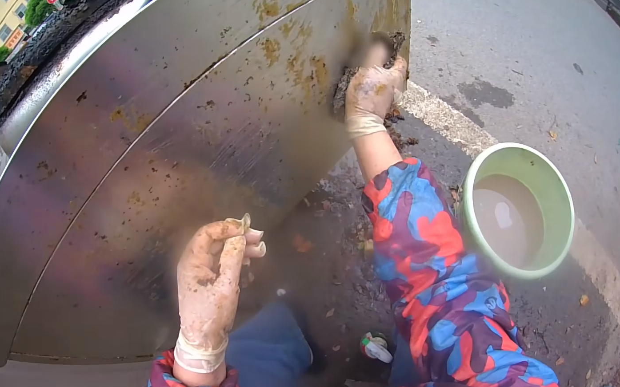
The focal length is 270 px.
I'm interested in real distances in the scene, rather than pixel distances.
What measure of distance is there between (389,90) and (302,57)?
11.9 centimetres

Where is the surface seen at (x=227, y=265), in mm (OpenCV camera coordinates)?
(-76, 66, 235)

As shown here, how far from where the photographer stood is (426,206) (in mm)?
303

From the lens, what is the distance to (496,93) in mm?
943

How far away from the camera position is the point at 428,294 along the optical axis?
0.874 ft

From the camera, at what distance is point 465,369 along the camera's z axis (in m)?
0.175

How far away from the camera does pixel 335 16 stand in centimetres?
26.0

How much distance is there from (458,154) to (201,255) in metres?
0.922

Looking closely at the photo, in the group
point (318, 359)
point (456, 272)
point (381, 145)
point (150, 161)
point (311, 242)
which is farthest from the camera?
point (311, 242)

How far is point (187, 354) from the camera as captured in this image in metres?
0.210

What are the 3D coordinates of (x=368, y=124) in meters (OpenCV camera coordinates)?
(0.071, -0.084, 0.318)

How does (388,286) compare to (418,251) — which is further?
(388,286)

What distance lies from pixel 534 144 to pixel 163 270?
1236mm

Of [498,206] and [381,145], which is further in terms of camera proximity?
[498,206]

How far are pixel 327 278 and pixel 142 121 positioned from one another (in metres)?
0.721

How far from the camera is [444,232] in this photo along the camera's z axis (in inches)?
11.38

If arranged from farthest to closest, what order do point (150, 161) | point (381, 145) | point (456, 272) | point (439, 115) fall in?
1. point (439, 115)
2. point (381, 145)
3. point (456, 272)
4. point (150, 161)

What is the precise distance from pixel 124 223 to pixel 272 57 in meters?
0.212

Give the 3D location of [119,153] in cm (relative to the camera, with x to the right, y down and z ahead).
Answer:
(-14.7, -3.3, 17.2)

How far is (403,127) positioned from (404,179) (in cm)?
74.7

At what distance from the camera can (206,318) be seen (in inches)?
8.27

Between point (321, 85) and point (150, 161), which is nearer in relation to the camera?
point (150, 161)

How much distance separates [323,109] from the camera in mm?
354
